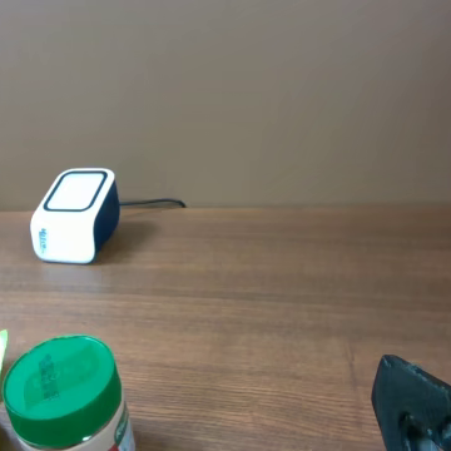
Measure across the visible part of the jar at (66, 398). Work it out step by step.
Actual size: about 6.1 cm
Edge pixels: (7, 411), (121, 388)
Apparent size = sqrt((121 - 7)^2 + (411 - 388)^2) = 116 px
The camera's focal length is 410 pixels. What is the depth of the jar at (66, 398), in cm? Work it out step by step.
Distance = focal length * actual size / apparent size = 410 * 6.1 / 116 = 21.6 cm
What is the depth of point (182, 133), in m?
0.601
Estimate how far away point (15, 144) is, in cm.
65.7
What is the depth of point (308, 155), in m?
0.584
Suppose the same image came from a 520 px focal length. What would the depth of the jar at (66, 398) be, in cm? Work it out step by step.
Distance = focal length * actual size / apparent size = 520 * 6.1 / 116 = 27.3 cm
